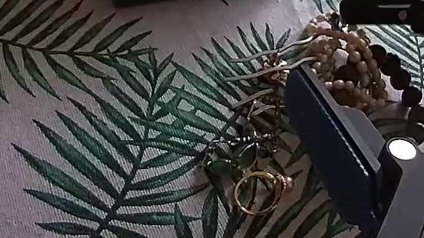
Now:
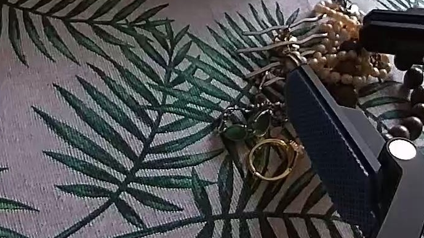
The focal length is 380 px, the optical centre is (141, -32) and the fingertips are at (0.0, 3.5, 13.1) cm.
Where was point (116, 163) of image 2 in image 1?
[96, 200]
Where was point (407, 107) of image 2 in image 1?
[404, 127]
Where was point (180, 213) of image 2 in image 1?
out of view
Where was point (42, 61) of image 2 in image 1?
[22, 96]
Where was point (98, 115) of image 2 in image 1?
[78, 152]
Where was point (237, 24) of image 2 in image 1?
[224, 50]
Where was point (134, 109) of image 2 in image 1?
[115, 144]
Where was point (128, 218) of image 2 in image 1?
out of view
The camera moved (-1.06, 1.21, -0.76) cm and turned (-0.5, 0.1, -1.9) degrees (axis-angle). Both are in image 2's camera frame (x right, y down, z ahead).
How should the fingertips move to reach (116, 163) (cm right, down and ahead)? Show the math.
Match in image 1: (96, 200)
Lens distortion: too large to triangulate
Depth ≈ 13.7 cm
Right of the camera ≈ -1.0 cm
Down from the camera ≈ 7.8 cm
From the fingertips = (right, down, depth) - fingertips = (-1.0, 7.8, 13.7) - (0.0, 3.5, 13.1) = (-1.0, 4.3, 0.6) cm
Between the fingers? no
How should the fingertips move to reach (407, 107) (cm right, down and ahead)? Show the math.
Match in image 1: (404, 127)
Lens distortion: too large to triangulate
Depth ≈ 17.1 cm
Right of the camera ≈ 15.7 cm
Down from the camera ≈ 8.2 cm
From the fingertips = (right, down, depth) - fingertips = (15.7, 8.2, 17.1) - (0.0, 3.5, 13.1) = (15.7, 4.7, 4.0) cm
Between the fingers? no
